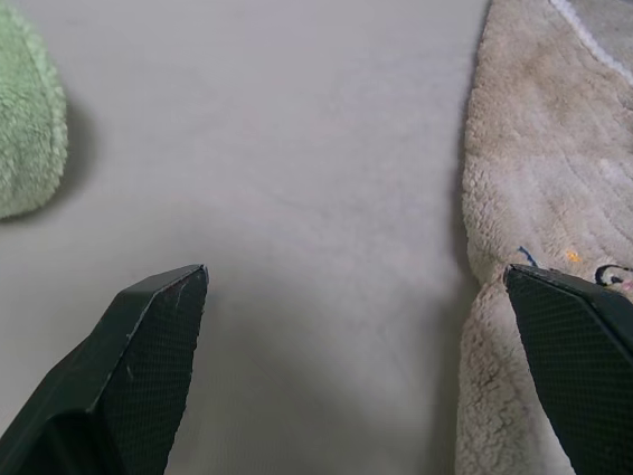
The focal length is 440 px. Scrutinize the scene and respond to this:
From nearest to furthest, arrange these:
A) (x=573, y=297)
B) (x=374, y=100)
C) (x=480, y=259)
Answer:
(x=573, y=297), (x=480, y=259), (x=374, y=100)

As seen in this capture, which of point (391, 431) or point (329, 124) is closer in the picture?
point (391, 431)

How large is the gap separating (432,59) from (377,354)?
0.585ft

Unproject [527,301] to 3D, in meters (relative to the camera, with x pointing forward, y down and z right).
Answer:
(0.094, 0.014, 0.045)

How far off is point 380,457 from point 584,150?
0.15m

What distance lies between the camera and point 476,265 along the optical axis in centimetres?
14.5

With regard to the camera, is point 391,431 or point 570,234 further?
point 570,234

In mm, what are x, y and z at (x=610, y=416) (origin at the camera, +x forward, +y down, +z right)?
(66, 27, 44)

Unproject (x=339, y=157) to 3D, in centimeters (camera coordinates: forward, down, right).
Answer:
(17.2, -3.1, 0.9)

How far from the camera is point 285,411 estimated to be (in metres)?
0.11

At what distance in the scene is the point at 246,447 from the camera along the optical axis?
101mm

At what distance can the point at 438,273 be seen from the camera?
14.4cm

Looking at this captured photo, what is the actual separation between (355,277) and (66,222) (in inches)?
3.59

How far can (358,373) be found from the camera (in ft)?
0.39

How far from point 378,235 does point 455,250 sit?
1.06 inches

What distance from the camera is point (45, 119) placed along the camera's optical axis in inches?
5.17

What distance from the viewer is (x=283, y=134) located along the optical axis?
0.584 ft

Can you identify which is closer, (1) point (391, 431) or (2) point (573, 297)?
(2) point (573, 297)

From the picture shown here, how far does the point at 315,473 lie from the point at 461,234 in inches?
3.68

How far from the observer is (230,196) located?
154 mm

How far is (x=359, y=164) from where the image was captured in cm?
17.0

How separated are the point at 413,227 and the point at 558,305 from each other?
0.246 feet

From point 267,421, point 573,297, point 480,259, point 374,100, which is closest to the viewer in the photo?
point 573,297
